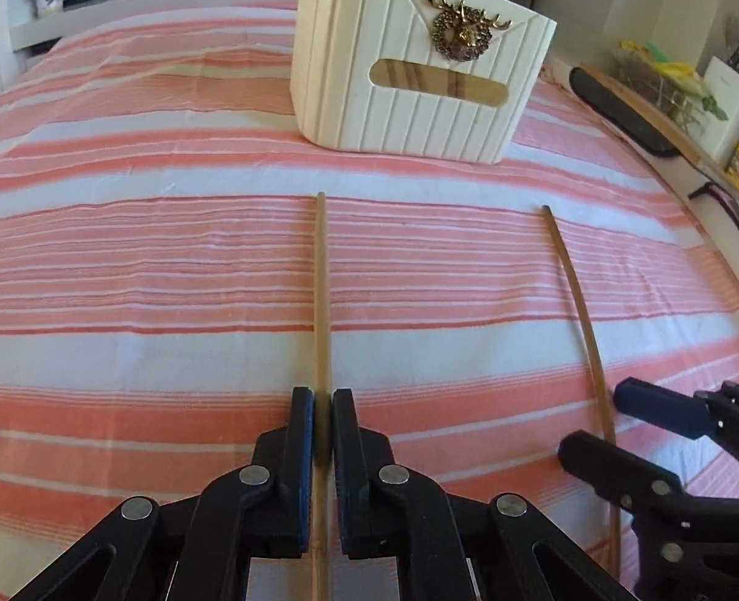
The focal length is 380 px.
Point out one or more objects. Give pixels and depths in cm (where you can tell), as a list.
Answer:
- holder (418, 76): 19.7 cm
- counter (77, 13)

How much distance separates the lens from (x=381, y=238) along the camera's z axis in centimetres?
18.5

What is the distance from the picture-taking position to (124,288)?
13.3 cm

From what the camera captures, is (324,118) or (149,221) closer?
(149,221)

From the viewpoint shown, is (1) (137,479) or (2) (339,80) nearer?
(1) (137,479)

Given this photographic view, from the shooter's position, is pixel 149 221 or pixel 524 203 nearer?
pixel 149 221

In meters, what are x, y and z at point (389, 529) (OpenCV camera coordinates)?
(0.006, 0.047, 0.069)

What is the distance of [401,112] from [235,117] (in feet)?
0.379

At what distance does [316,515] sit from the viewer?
10.2 cm

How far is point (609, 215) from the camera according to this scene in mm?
274

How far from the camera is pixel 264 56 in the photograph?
327 mm

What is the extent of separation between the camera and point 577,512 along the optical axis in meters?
0.117

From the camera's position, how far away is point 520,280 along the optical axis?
0.188 meters

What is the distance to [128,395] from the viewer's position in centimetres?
10.8

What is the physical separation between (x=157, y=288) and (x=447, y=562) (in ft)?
0.459

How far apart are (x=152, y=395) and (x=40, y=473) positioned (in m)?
0.053

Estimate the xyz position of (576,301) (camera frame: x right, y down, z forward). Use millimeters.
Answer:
(115, 0, 188)

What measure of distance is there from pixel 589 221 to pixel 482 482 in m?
0.224
